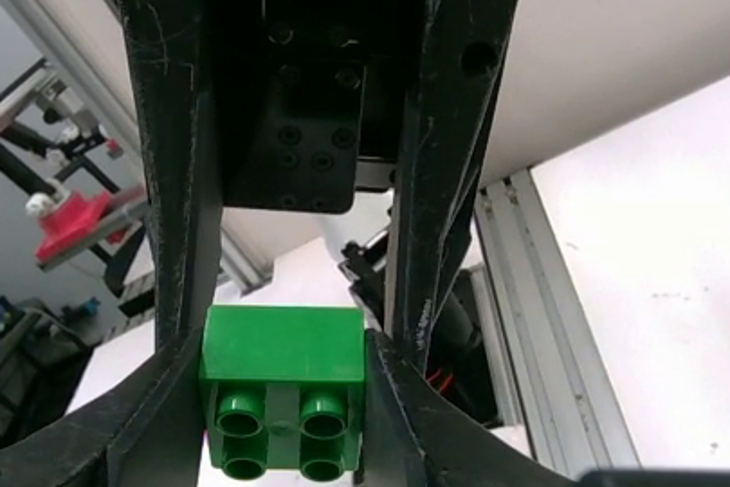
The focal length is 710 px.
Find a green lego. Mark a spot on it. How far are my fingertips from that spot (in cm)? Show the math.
Where the fingertips would meet: at (283, 345), depth: about 14.9 cm
Green lego: at (282, 368), depth: about 13.1 cm
Ahead = object depth - fingertip depth = 13.1 - 14.9 = -1.8 cm
Right of the fingertips: about 0.0 cm
Down from the fingertips: about 0.2 cm
Straight-line distance = sqrt(ahead^2 + right^2 + down^2) = sqrt((-1.8)^2 + 0.0^2 + 0.2^2) = 1.8 cm
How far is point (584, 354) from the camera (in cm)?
54.9
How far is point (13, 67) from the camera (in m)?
2.281
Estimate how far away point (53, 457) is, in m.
0.080
